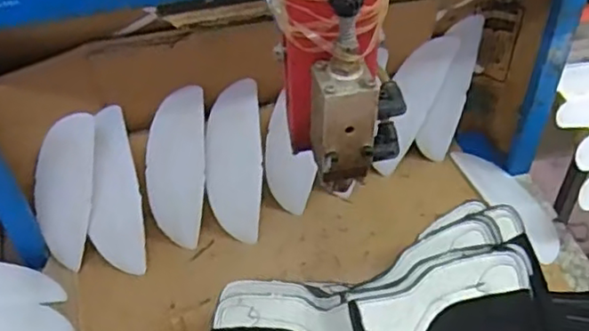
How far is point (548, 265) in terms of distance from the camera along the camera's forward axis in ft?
2.441

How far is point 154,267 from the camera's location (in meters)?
0.755

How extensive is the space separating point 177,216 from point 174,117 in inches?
4.82

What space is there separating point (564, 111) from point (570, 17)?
18.0 centimetres

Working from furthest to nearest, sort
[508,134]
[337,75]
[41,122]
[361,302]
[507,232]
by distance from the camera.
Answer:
[508,134]
[41,122]
[507,232]
[361,302]
[337,75]

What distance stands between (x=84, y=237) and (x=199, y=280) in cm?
14.5

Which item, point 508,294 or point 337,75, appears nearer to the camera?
point 337,75

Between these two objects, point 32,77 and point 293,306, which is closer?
point 293,306

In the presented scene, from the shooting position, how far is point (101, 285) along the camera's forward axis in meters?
0.739

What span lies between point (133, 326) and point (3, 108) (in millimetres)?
270

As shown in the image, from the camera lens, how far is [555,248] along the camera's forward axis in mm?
763

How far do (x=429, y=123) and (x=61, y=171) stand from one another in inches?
18.05

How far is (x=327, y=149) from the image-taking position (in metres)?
0.403

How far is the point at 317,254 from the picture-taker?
29.74 inches

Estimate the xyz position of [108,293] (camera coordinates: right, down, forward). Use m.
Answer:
(-0.216, 0.148, 0.731)

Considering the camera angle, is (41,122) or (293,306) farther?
(41,122)

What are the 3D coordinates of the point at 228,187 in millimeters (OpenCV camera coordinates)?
(-79, 26, 754)

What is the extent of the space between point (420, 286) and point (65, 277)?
443 mm

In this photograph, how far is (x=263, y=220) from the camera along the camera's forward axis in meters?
0.798

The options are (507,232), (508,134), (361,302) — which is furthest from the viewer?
(508,134)

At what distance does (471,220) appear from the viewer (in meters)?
0.590

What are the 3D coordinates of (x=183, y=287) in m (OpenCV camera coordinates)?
(-0.129, 0.142, 0.733)

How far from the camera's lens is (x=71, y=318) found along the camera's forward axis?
27.91 inches
